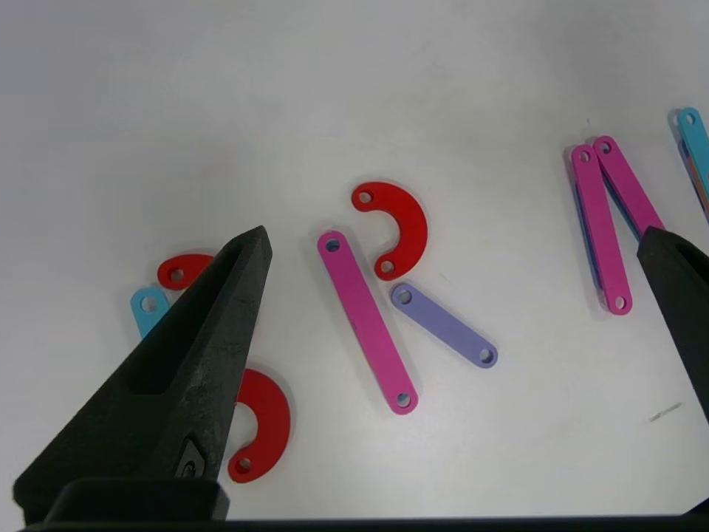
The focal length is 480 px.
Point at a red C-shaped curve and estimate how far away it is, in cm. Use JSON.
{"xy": [257, 457], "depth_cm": 29.7}
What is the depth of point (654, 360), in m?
0.364
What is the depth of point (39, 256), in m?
0.291
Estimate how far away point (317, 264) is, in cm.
32.2
